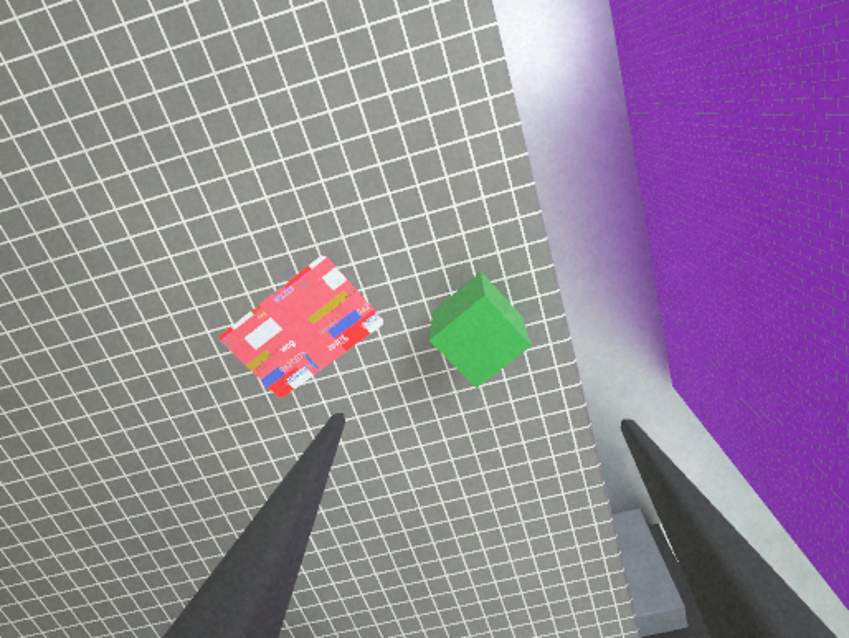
The gripper should point straight at the spot at pixel x=395, y=614. How far must it move in each in-plane direction (inches)? -> left 2.2 inches and down 10.8 inches
The gripper should point straight at the spot at pixel x=162, y=559. How far must it move in each in-plane direction (inches)? -> left 8.6 inches and down 8.6 inches
Are your fingers closer to the cube or the spot at pixel x=250, y=357? -> the cube
How far in the gripper's pointing direction does the card lie beyond the fingertips (inches)? -> approx. 5.4 inches
How much more must the gripper move forward for its fingers to be level with the spot at pixel x=162, y=559 (inches)? -> approx. 5.3 inches
Along the gripper's pointing direction, would the spot at pixel x=395, y=614 lie beyond a 11 inches advance? Yes or no? -> no
